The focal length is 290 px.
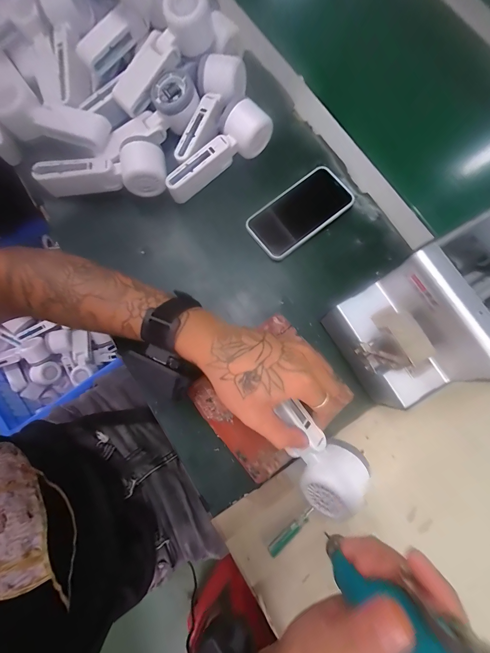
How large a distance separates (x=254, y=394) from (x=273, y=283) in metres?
0.193

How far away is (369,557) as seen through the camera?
7.82 inches

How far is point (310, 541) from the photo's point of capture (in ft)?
1.095

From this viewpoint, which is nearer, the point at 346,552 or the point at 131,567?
the point at 346,552

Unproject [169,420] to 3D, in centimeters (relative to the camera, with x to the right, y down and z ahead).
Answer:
(-9.4, 11.7, 36.2)

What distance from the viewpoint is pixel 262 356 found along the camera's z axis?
0.253 meters

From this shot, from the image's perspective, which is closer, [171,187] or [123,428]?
[171,187]

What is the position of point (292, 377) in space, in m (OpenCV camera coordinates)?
(0.040, 0.043, 0.244)

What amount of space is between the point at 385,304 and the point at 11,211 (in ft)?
2.017

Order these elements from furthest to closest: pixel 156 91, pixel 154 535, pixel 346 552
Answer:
pixel 154 535 > pixel 156 91 > pixel 346 552

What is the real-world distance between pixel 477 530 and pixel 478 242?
325 millimetres

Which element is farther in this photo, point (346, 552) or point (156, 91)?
point (156, 91)

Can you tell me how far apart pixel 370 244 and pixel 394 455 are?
27.5cm

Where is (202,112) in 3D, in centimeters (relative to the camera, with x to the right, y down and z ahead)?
(-5.7, -28.6, 38.9)

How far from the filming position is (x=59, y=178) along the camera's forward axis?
0.381 m

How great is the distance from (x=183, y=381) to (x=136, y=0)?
1.529 ft

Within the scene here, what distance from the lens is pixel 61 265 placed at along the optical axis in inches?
10.98

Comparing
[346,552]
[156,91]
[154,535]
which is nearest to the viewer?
[346,552]

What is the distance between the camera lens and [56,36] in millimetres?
378

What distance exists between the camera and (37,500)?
0.906 ft

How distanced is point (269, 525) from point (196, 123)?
512 mm

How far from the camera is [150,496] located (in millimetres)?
435

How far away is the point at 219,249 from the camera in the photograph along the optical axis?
0.410 m
